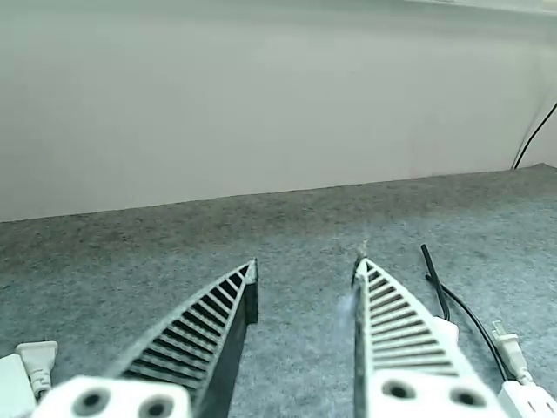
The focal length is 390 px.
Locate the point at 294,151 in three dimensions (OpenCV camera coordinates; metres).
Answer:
(0.021, -0.077, 0.511)

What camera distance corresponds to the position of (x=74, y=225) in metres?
0.416

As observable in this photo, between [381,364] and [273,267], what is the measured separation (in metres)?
0.290

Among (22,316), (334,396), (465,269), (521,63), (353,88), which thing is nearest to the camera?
(334,396)

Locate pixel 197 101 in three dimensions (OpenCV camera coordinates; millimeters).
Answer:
(-89, -121, 434)

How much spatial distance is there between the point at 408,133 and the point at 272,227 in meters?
0.263

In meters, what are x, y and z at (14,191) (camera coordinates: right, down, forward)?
(-0.272, -0.020, 0.405)

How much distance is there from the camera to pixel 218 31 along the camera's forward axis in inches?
16.09

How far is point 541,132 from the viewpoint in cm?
66.6

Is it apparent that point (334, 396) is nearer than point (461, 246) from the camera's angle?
Yes

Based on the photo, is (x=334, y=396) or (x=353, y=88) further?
(x=353, y=88)

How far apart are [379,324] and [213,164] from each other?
1.323 feet

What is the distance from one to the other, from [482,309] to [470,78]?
1.180ft

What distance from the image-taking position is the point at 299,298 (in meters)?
0.335

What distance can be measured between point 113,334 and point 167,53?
0.902 ft

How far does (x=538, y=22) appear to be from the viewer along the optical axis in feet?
1.801

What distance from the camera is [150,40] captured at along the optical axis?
0.390 meters

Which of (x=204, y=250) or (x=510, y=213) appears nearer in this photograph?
(x=204, y=250)

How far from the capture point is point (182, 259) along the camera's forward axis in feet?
1.232

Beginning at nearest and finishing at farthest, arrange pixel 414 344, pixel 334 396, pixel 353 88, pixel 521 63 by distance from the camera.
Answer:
pixel 414 344 → pixel 334 396 → pixel 353 88 → pixel 521 63

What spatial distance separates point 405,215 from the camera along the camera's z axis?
1.591ft

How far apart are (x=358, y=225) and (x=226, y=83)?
0.219 meters

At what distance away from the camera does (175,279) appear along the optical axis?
0.348 meters
